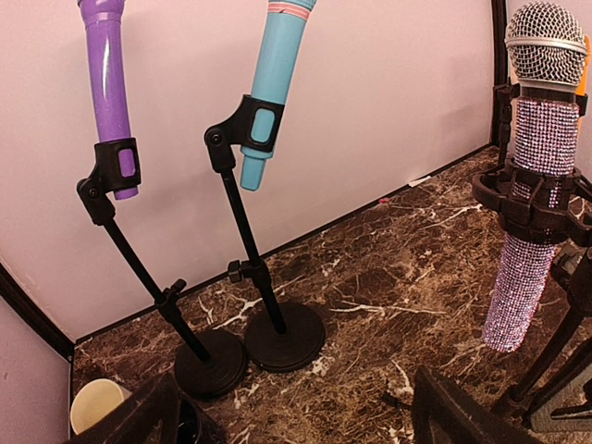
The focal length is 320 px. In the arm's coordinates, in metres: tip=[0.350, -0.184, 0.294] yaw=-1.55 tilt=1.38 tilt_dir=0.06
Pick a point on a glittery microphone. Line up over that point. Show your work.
Glittery microphone: pixel (551, 117)
Going straight down, the gripper lands: below the image
Offset right in the image: about 0.151 m
Offset up in the image: about 0.089 m
Image right, in the arm's axes = (cos(yaw), sin(yaw)) = (cos(-1.55), sin(-1.55)) = (0.021, -1.000)
Image up, in the arm's axes = (-sin(yaw), cos(yaw)) = (1.000, 0.021)
Move = offset right * image right + offset up * image up = 0.151 * (0.021, -1.000) + 0.089 * (1.000, 0.021) = (0.092, -0.149) m
Goal = tip + move = (0.350, -0.184) + (0.092, -0.149) = (0.442, -0.333) m
Length of the move = sqrt(0.092^2 + (-0.149)^2) = 0.175 m
Lined up to begin with (within 0.02 m)? 0.175 >= 0.02, so no
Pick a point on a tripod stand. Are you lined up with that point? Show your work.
Tripod stand: pixel (210, 361)
Going straight down, the gripper lands: below the image
Offset right in the image: about -0.170 m
Offset up in the image: about 0.173 m
Image right, in the arm's axes = (cos(yaw), sin(yaw)) = (cos(-1.55), sin(-1.55)) = (0.021, -1.000)
Image up, in the arm's axes = (-sin(yaw), cos(yaw)) = (1.000, 0.021)
Move = offset right * image right + offset up * image up = -0.170 * (0.021, -1.000) + 0.173 * (1.000, 0.021) = (0.169, 0.174) m
Goal = tip + move = (0.350, -0.184) + (0.169, 0.174) = (0.519, -0.010) m
Length of the move = sqrt(0.169^2 + 0.174^2) = 0.243 m
Lined up (within 0.02 m)? 0.243 >= 0.02, so no
